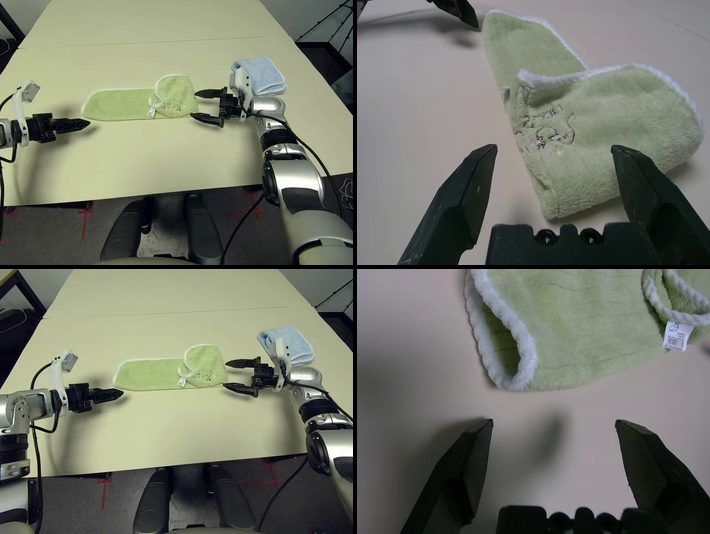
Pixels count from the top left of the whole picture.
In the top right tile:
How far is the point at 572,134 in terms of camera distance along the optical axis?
0.354 ft

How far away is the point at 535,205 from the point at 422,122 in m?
0.122

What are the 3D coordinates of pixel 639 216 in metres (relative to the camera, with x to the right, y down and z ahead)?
(0.042, 0.032, 0.083)

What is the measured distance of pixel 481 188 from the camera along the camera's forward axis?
8.6 centimetres

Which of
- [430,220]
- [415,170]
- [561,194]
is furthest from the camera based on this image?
[415,170]

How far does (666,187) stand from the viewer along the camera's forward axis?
75 mm

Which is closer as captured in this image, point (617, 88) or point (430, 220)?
point (430, 220)

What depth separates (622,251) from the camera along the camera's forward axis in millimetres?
55

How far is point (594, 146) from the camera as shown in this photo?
0.103 metres

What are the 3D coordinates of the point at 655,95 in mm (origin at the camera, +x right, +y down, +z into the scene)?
(62, -19, 108)

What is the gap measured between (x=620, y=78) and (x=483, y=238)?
12.1 centimetres

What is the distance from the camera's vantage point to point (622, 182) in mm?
94

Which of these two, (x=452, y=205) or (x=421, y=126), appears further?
(x=421, y=126)

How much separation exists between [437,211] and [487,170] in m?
0.032

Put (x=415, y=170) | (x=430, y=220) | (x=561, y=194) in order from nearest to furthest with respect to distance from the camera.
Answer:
(x=430, y=220) < (x=561, y=194) < (x=415, y=170)

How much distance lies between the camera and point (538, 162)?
0.102 metres

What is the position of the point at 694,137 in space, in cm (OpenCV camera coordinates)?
(7.6, 0.2, 10.0)

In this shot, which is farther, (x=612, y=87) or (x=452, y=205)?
(x=612, y=87)

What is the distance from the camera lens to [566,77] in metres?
0.128

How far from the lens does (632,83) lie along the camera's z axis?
0.115 metres

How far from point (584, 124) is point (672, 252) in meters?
0.062

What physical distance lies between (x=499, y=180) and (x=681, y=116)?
0.115 m

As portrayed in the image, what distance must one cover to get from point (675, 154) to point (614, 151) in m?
0.029
